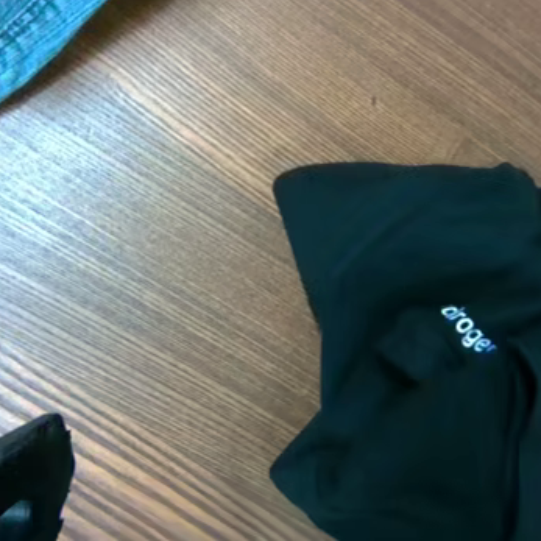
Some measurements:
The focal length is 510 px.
(1) What's the left-right, up-down, front-back correction to get the jaws on the black garment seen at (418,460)?
A: left 4 centimetres, up 11 centimetres, forward 9 centimetres
B: left 4 centimetres, down 11 centimetres, forward 9 centimetres
C: right 4 centimetres, up 11 centimetres, forward 9 centimetres
D: right 4 centimetres, down 11 centimetres, forward 9 centimetres
Solution: D
(2) distance from fingertips to the small white logo?
A: 15 centimetres
B: 23 centimetres
C: 36 centimetres
Solution: A
